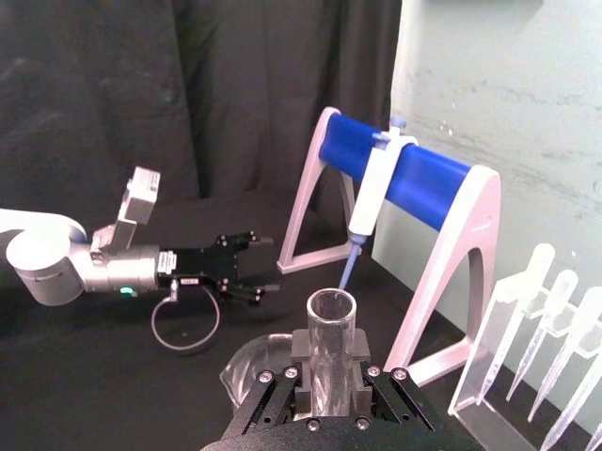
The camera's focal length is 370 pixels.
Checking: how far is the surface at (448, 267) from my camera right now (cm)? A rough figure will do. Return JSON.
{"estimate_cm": 36}

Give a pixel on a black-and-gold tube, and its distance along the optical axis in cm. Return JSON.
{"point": null, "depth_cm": null}

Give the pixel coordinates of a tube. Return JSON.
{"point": [331, 330]}

